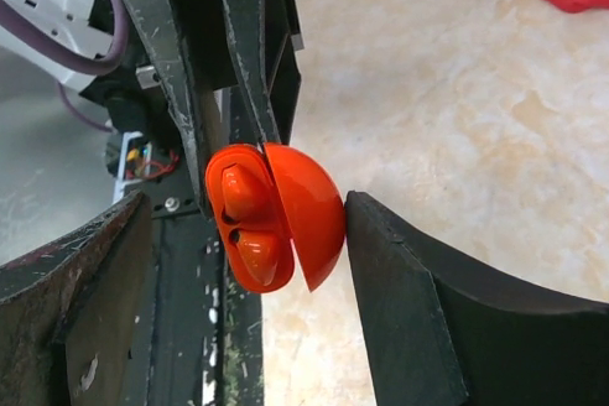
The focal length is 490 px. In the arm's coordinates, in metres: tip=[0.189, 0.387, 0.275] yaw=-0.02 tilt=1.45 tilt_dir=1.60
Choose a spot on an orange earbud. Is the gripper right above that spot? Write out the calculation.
Orange earbud: at (270, 207)
Where the gripper would land: (251, 202)
Error right in the image ≈ 0.005 m
Error up in the image ≈ -0.001 m
Image right, in the arm's axes = (cos(yaw), sin(yaw)) = (cos(-0.02), sin(-0.02)) = (1.000, -0.020)
Image up, in the arm's axes = (-sin(yaw), cos(yaw)) = (0.020, 1.000)
Move = error right · image right + error up · image up = 0.005 · (1.000, -0.020) + (-0.001) · (0.020, 1.000) = (0.005, -0.001) m
New position = tip + move = (0.189, 0.387) + (0.005, -0.001) = (0.194, 0.386) m
Length of the move = √(0.005² + (-0.001)²) = 0.005 m
Lined up (within 0.02 m)? 0.005 < 0.02, so yes
